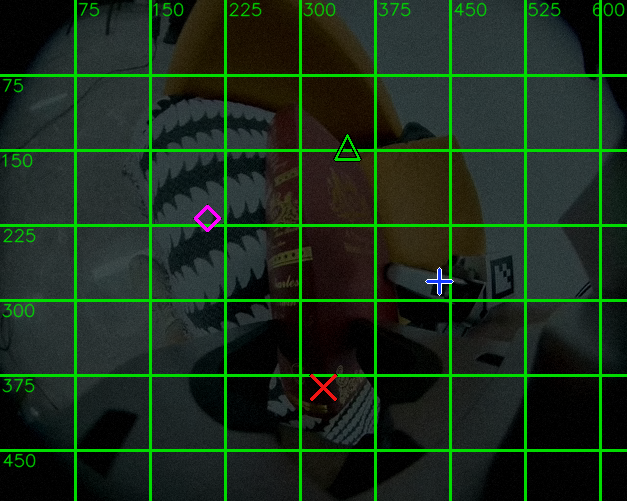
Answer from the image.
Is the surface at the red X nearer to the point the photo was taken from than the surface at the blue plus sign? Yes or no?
Yes.

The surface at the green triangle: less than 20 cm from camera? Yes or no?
No.

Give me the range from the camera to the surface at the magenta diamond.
About 12.1 cm.

